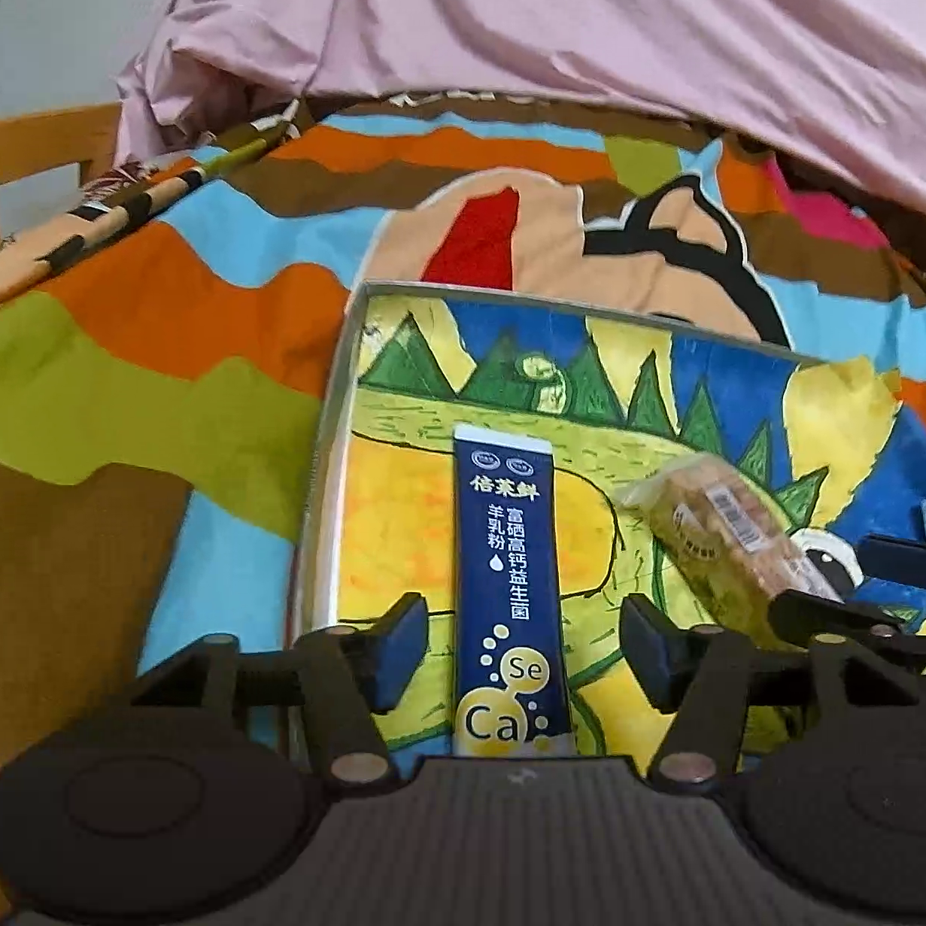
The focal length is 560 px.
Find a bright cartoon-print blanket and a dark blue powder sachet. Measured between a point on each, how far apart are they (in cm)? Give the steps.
Bright cartoon-print blanket: at (145, 310), depth ≈ 20.6 cm
Dark blue powder sachet: at (510, 588), depth ≈ 19.4 cm
Difference in the image plane ≈ 20.5 cm
Depth difference = 20.6 - 19.4 = 1.2 cm
Straight-line distance = √(difference in the image plane² + depth difference²) = √(20.5² + 1.2²) = 20.5 cm
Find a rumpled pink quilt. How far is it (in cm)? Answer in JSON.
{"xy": [672, 47], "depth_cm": 42.3}
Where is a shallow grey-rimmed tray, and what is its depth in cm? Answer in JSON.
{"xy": [331, 430], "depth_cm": 20.2}
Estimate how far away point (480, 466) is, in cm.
23.4
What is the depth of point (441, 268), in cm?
29.2
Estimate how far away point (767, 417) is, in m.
0.321
